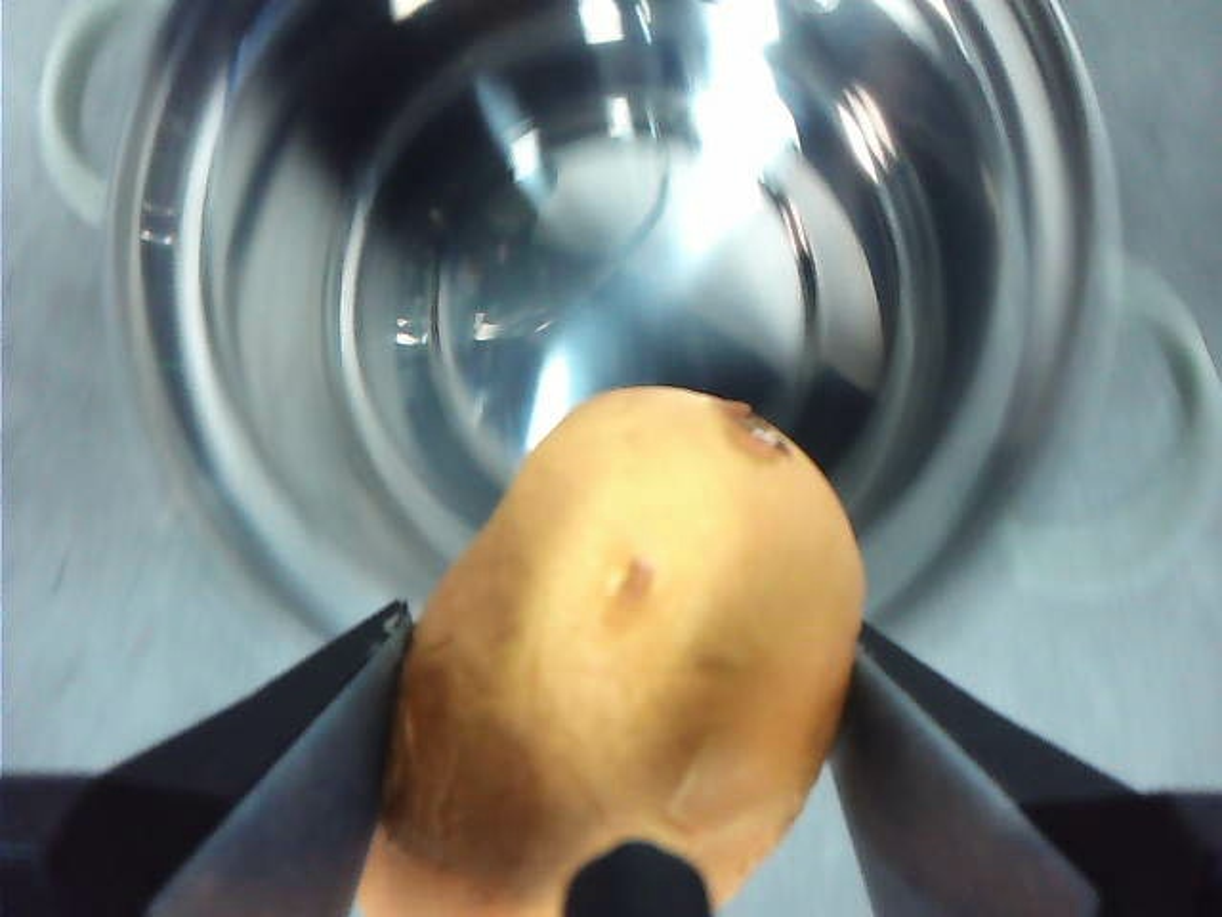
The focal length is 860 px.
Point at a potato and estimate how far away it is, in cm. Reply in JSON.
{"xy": [631, 633], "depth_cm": 8.9}
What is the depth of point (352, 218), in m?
0.287
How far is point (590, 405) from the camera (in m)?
0.113
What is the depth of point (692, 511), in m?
0.094
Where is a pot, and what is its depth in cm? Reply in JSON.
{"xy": [611, 251], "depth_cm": 30.9}
